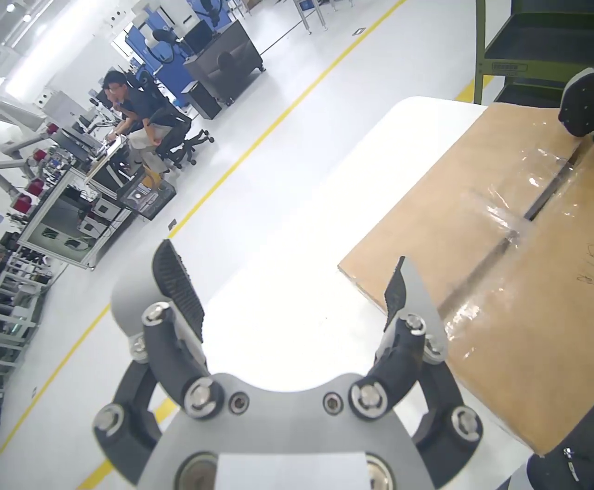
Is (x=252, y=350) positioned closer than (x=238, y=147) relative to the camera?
Yes

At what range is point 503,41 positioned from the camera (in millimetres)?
700

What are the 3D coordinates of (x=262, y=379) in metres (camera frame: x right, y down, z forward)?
(-0.052, 0.268, 0.443)

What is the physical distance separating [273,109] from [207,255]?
176.1 centimetres

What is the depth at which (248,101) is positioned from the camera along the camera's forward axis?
2878mm

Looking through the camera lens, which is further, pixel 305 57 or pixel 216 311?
pixel 305 57

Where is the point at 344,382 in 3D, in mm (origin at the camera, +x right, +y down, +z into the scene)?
(16, 38, 62)

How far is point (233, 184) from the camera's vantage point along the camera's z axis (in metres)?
2.07

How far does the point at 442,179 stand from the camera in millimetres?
266

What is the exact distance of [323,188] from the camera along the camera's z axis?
1.949 feet

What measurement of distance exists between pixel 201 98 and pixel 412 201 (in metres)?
3.77

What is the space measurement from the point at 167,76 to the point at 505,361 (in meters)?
4.71

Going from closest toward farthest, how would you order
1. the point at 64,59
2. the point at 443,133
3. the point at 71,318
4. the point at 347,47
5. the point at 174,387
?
the point at 174,387
the point at 443,133
the point at 347,47
the point at 71,318
the point at 64,59

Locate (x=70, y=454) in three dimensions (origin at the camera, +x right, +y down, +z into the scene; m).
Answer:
(-1.781, 1.680, 1.541)

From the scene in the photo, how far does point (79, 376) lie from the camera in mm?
1943

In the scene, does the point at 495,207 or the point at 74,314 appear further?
the point at 74,314

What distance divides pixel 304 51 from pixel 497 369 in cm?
367.1

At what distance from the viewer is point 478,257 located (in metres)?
0.21

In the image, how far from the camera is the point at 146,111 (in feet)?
7.78

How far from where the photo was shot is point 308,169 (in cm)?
163.6

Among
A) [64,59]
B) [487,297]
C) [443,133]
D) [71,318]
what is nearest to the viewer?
[487,297]

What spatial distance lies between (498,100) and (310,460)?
151.7 centimetres

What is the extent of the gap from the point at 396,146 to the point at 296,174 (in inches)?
47.33
